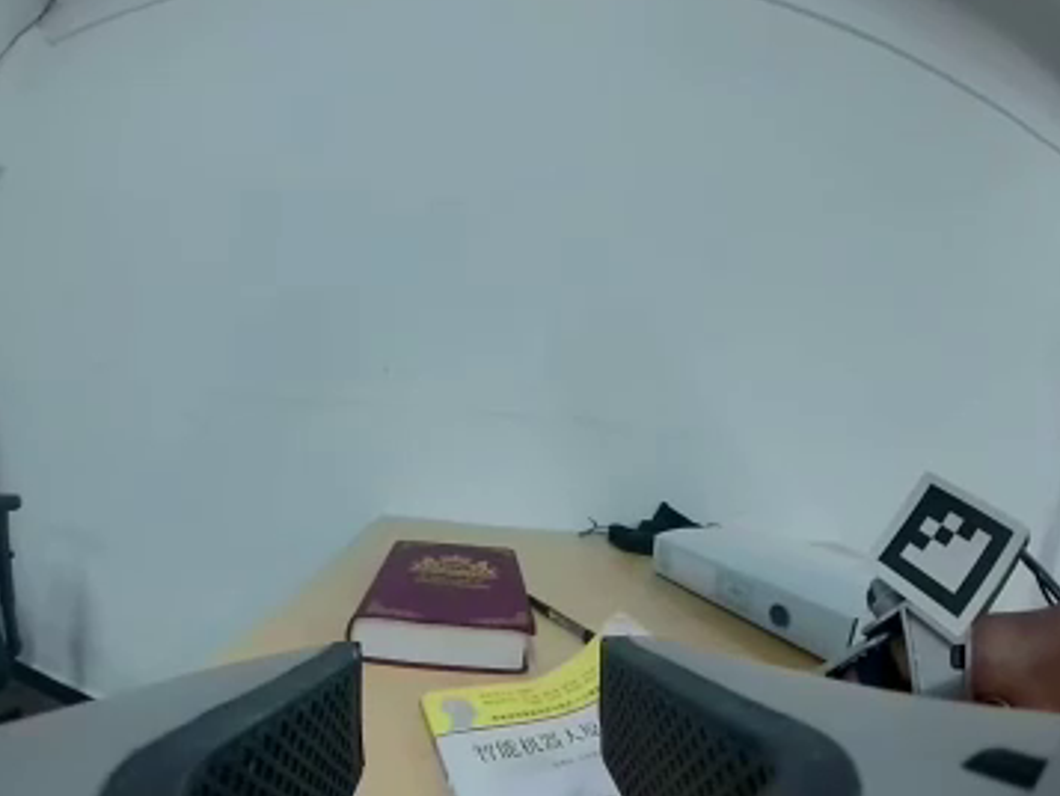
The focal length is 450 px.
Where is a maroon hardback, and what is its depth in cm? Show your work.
Pixel: (429, 583)
Edge pixels: (373, 586), (524, 588)
Apparent size = sqrt((524 - 373)**2 + (588 - 586)**2) = 151 px
Physical size ~ 15.0 cm
Depth = focal length * physical size / apparent size = 450 * 15.0 / 151 = 44.7 cm
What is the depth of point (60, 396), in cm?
89.5
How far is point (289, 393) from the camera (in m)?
0.866
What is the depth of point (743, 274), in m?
0.819
